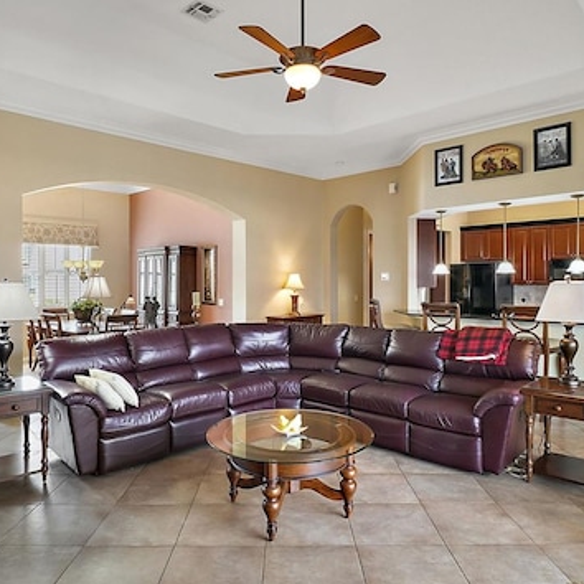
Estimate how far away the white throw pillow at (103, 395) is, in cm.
356.6
